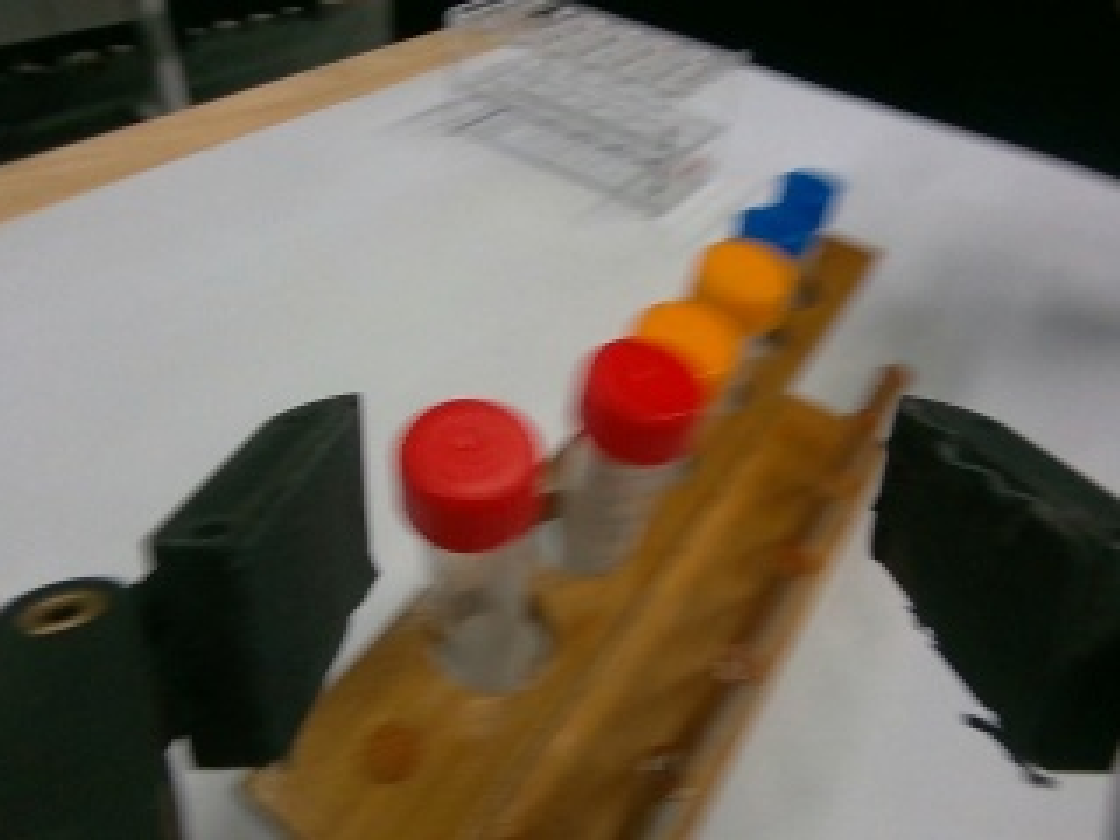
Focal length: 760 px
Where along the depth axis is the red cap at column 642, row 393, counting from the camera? I'd say 12.1 cm.
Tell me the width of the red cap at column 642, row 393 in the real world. Around 1.8 cm across.
